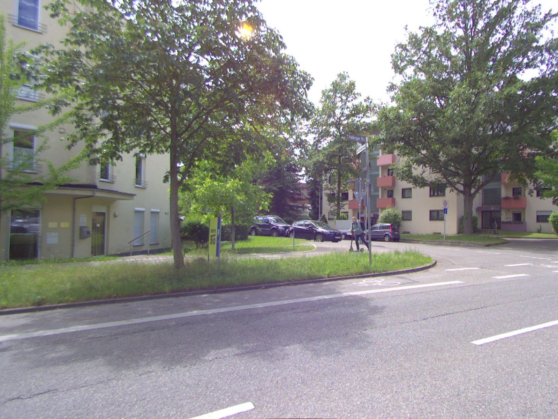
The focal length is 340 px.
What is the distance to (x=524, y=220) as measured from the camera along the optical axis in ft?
121

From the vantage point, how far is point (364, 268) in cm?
1002

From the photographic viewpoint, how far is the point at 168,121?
8.81 m

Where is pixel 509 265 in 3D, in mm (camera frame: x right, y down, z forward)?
(8204, 1903, 11680)

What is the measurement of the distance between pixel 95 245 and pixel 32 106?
746 cm

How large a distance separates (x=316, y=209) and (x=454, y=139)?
34219mm

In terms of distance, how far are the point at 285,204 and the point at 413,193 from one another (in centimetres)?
1978

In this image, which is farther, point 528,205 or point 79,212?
point 528,205

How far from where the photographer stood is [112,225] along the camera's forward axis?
18.6 m

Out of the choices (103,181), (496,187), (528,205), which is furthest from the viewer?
(496,187)

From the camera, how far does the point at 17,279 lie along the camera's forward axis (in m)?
7.19

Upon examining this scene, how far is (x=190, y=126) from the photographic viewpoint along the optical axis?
1003cm

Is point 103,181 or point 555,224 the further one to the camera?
point 555,224

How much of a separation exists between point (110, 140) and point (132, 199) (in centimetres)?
1270

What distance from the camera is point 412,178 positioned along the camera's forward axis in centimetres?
3392

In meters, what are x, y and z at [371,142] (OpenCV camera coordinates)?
(8.22, -5.75, 30.08)

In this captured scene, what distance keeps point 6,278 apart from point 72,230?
9.66m

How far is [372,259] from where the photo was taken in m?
10.9

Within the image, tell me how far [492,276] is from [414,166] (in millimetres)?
34190

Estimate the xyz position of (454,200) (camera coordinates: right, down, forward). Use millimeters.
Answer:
(19625, -1014, 37122)

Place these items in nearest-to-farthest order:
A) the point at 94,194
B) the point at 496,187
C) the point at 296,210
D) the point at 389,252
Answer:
1. the point at 389,252
2. the point at 94,194
3. the point at 496,187
4. the point at 296,210

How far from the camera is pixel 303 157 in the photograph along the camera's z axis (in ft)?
122

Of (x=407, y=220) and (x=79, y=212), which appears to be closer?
(x=79, y=212)
